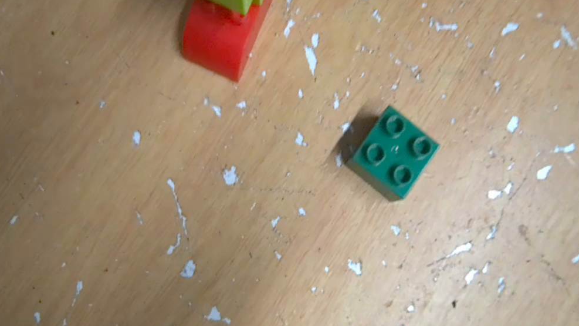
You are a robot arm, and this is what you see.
Q1. Give the pixel coordinates of the loose dark green brick.
A1. (393, 151)

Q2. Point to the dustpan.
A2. not in view

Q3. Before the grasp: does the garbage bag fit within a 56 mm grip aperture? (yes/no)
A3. no garbage bag visible

